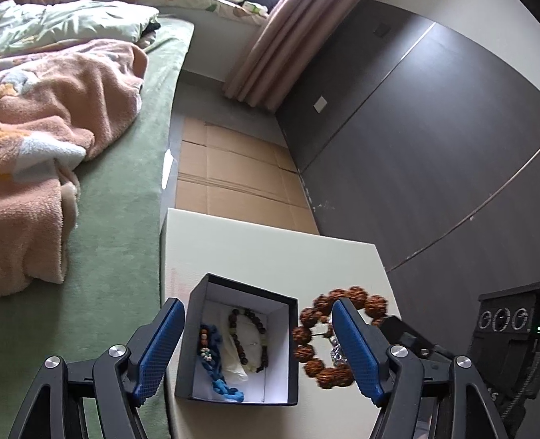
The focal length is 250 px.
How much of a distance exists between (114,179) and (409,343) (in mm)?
359

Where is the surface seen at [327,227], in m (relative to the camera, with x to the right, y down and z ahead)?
(0.273, 0.037, 1.144)

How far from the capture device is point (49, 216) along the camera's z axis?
0.15 meters

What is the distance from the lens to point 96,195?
9.84 inches

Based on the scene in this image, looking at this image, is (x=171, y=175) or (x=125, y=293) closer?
(x=125, y=293)

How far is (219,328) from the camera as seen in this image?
0.24 m

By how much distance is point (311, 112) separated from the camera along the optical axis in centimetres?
140.0

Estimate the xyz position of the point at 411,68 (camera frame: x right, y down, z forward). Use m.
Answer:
(0.635, -0.679, 0.805)

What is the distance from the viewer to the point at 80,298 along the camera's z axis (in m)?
0.18

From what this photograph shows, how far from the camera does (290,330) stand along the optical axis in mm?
233

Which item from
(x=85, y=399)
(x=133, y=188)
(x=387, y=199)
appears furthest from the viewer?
(x=387, y=199)

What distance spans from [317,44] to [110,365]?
1725 mm

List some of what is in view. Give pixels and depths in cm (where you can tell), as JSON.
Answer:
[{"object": "blue cord bracelet", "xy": [215, 362]}, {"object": "black box", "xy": [191, 342], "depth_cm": 17.6}, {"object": "cream table", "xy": [275, 254], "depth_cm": 35.6}, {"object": "dark bead bracelet", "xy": [249, 338]}, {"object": "green sheet", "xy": [107, 238], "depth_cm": 23.1}]

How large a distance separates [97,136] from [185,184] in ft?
2.21

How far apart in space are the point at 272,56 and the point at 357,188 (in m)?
0.99

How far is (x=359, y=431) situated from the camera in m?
0.23

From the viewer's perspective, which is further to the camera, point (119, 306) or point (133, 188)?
point (133, 188)

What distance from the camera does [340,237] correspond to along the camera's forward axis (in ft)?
3.48
